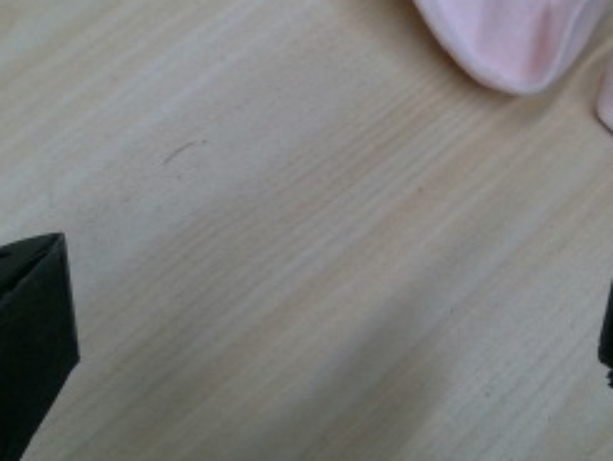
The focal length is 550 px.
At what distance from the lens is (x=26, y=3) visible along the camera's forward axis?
0.140m

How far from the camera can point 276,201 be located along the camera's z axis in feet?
0.441

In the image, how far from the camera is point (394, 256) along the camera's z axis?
0.135 m

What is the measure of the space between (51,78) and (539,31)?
138 millimetres

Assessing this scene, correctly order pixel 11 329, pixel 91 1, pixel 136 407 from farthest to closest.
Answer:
pixel 91 1 > pixel 136 407 > pixel 11 329

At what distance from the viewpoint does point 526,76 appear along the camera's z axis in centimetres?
15.4

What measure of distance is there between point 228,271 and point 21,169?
5.6cm

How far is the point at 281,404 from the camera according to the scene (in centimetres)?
12.1

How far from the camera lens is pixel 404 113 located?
147 millimetres

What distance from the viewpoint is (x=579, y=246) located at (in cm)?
14.4

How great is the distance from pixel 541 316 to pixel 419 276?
1.27 inches

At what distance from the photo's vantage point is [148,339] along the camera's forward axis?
0.395ft

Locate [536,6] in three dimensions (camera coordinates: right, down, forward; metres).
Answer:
(0.070, -0.068, 0.166)

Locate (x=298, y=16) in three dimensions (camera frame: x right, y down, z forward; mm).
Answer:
(-2, -60, 152)

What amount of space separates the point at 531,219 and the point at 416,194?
3.1 centimetres

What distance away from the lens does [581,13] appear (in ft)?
0.549

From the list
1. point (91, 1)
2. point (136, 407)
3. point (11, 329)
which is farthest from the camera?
point (91, 1)

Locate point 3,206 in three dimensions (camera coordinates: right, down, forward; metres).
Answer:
(-0.071, -0.006, 0.124)

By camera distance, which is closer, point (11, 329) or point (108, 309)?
point (11, 329)

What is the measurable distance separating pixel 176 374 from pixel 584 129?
128 millimetres

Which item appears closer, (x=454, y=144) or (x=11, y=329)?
(x=11, y=329)

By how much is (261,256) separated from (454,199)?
0.172ft

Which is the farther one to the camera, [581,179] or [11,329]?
[581,179]
